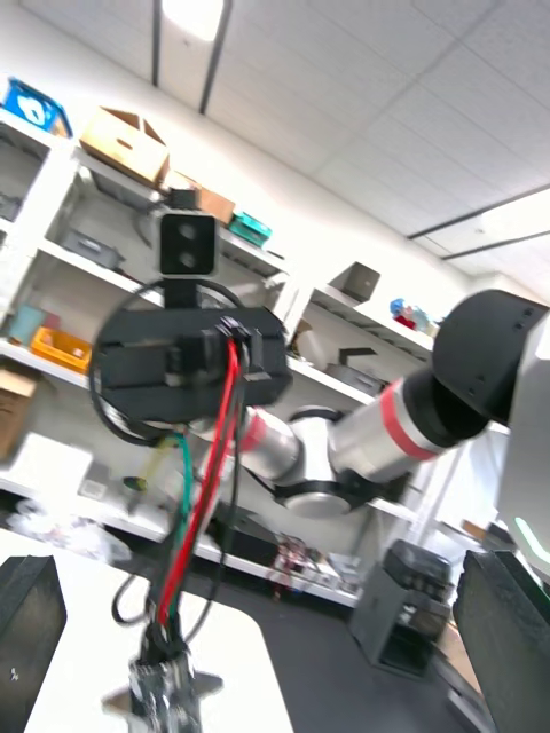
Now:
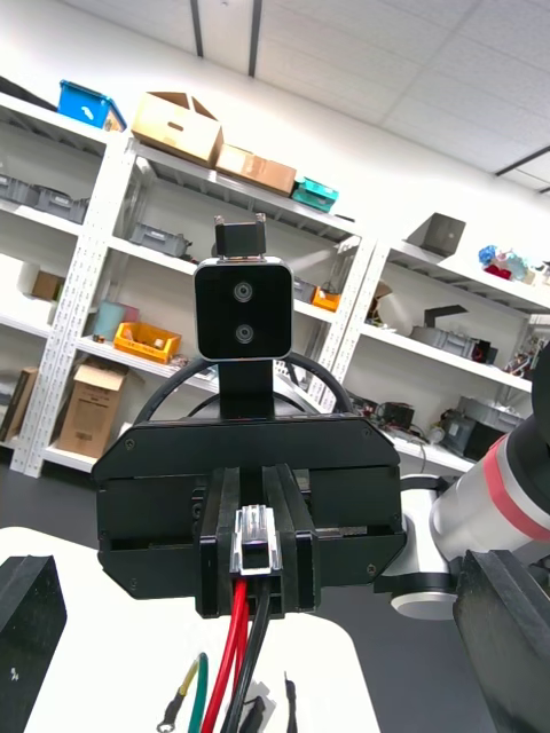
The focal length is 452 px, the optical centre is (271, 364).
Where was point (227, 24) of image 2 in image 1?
[184, 63]
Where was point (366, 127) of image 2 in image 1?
[301, 178]
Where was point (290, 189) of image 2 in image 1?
[228, 220]
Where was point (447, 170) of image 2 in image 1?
[368, 227]
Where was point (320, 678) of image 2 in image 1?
[230, 656]
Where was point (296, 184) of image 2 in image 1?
[234, 217]
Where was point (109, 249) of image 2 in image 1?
[39, 250]
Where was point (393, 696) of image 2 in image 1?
hidden
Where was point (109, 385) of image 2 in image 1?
[19, 389]
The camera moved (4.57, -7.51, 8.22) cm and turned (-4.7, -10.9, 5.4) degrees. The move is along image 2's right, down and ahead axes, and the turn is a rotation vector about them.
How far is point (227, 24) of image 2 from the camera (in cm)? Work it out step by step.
Match in image 1: (184, 63)
Lens distortion: too large to triangulate
Depth by eye ≈ 233.0 cm
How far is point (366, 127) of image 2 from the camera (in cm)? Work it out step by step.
Match in image 1: (301, 178)
Lens distortion: small
Corrected for the turn = (301, 178) rotated by (4.7, 10.9, -5.4) degrees = (371, 121)
Disparity in y = 121 - 127 = -6 px, too small to triangulate
Depth by eye ≈ 283.7 cm
